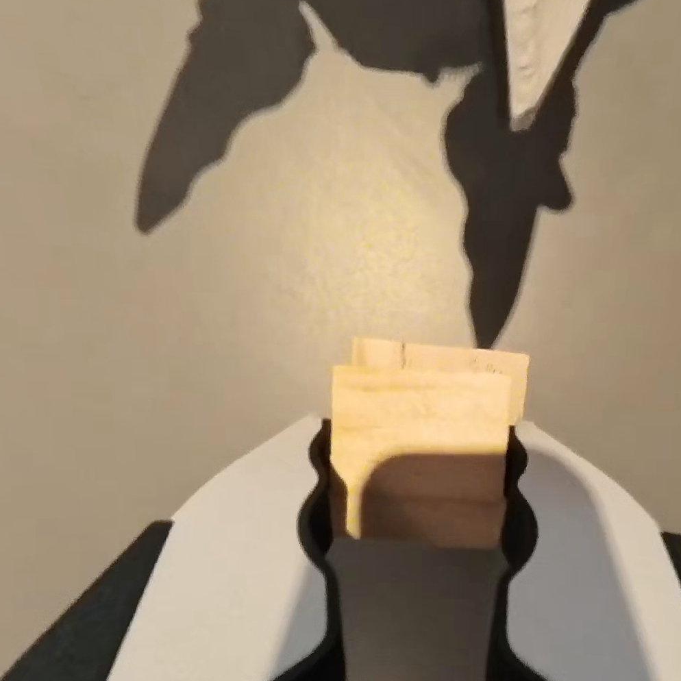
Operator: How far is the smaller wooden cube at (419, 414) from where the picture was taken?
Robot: About 11.7 cm.
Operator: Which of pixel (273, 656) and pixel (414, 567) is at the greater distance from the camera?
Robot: Pixel (414, 567).
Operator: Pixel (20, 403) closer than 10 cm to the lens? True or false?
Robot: False.
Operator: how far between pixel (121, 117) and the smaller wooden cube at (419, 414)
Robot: About 17.1 cm.
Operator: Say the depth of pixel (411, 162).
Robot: About 21.5 cm.
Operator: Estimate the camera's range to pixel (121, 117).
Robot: About 23.2 cm.
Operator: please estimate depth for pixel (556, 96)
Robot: About 20.9 cm.
